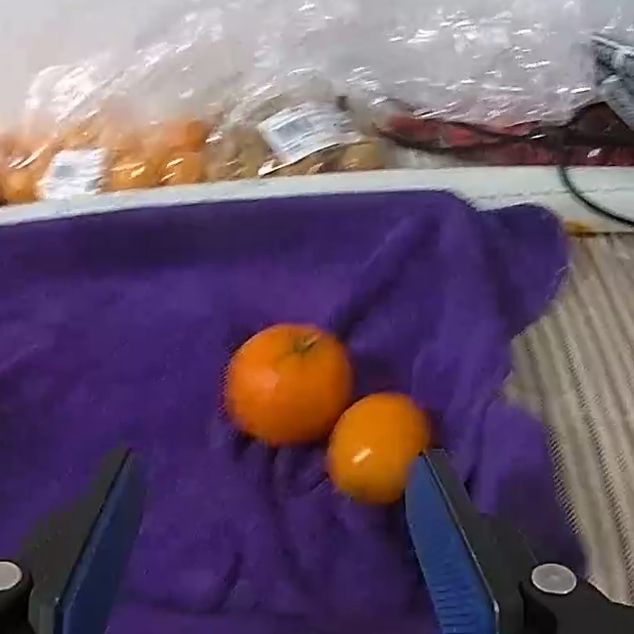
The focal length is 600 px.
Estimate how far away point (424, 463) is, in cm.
10.6
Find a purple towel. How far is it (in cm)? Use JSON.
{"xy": [101, 328], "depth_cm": 28.4}
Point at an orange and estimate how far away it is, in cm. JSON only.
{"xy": [290, 377], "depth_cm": 19.3}
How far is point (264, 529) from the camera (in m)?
0.183
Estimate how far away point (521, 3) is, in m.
0.318
